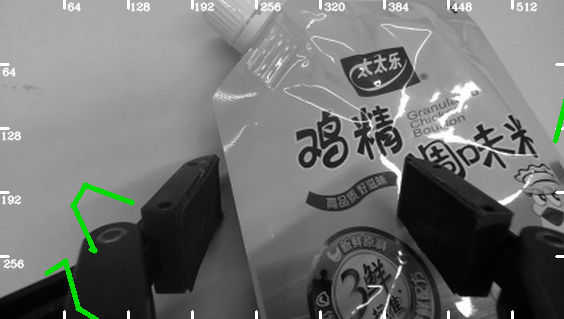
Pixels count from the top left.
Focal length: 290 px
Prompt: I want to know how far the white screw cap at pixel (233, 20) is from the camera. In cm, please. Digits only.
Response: 10.6

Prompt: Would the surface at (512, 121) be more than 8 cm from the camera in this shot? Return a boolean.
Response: True

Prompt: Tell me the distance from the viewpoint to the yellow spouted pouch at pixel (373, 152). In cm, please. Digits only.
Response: 11.0

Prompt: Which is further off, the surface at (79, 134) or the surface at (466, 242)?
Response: surface at (79, 134)

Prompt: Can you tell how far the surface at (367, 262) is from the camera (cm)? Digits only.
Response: 9.5

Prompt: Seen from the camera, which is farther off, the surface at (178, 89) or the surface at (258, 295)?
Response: surface at (178, 89)

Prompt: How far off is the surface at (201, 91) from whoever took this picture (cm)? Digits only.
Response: 11.4

